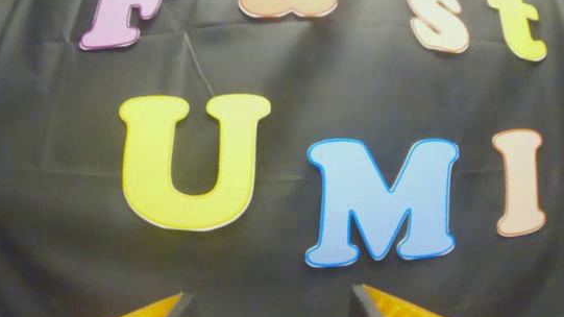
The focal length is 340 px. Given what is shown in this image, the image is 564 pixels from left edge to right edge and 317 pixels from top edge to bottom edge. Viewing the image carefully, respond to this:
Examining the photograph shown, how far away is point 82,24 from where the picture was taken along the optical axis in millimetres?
751

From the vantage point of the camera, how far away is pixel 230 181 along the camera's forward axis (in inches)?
26.66

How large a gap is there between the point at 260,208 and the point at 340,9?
589mm

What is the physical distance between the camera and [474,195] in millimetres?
696

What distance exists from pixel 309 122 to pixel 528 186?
61.6 cm

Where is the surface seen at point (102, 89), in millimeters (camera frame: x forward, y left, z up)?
(717, 438, 190)

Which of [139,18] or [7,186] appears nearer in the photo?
[7,186]

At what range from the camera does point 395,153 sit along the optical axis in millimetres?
718

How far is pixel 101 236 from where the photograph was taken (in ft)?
2.119

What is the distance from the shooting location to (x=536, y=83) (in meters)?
0.763

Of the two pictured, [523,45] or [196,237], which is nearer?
[196,237]

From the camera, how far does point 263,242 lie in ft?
2.173

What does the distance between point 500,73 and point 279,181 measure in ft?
2.306

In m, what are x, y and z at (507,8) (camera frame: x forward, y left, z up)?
(0.802, -0.749, 0.539)

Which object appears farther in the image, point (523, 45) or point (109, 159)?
point (523, 45)

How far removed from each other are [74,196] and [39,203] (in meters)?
0.113

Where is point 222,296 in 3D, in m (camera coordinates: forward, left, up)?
(0.645, 0.122, -0.334)

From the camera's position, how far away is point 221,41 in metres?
0.752

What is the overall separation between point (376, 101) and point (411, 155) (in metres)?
0.161

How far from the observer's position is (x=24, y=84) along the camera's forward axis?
2.289 ft

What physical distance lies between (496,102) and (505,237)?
0.397 m
